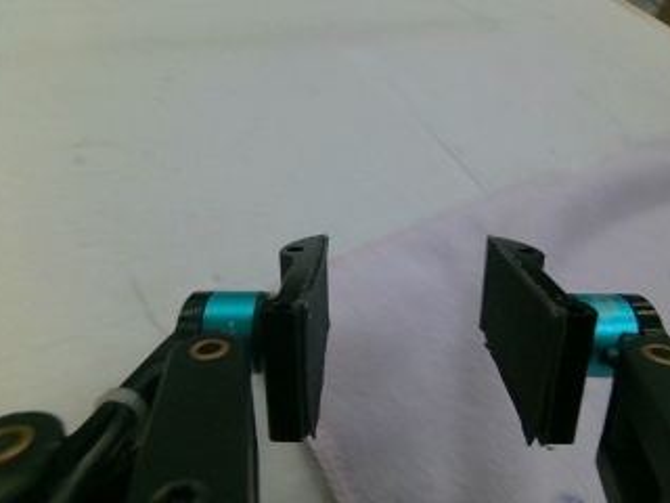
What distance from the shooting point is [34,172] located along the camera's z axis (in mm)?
162

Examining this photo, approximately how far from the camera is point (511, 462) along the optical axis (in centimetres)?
12.6

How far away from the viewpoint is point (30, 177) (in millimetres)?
160

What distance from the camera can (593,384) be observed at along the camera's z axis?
0.480 ft

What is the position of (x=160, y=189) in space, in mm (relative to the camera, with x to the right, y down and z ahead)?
(-62, -22, 167)

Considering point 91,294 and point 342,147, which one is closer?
point 91,294

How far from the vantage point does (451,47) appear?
0.285 meters

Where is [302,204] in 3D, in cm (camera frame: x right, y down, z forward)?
(-1.2, -1.8, 17.5)

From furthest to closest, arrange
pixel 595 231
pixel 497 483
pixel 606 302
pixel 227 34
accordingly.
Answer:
pixel 227 34, pixel 595 231, pixel 497 483, pixel 606 302

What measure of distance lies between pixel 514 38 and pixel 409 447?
30.0cm

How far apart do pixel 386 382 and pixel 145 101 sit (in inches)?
6.01

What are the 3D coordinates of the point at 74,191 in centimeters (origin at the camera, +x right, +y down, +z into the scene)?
(-8.8, -2.0, 16.0)

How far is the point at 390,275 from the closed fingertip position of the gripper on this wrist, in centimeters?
4.8

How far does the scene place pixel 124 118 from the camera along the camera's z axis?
188mm

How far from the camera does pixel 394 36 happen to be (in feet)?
0.918

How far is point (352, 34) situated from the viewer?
27.0cm

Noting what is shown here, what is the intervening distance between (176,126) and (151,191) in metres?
0.038

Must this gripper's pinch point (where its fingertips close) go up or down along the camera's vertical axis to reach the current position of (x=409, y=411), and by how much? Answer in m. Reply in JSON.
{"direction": "down", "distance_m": 0.039}

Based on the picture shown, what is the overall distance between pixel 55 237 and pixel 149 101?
0.078m

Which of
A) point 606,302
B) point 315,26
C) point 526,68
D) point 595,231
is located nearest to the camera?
point 606,302

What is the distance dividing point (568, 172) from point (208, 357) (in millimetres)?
212

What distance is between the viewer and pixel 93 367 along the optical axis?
12.4 centimetres

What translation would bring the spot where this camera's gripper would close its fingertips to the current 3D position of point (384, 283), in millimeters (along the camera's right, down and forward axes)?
(1, 4, 45)

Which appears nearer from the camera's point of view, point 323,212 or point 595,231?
point 323,212

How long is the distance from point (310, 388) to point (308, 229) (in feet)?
0.313

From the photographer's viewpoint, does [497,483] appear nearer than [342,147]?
Yes

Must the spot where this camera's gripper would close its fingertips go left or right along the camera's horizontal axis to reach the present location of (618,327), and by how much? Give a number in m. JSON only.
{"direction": "right", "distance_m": 0.031}
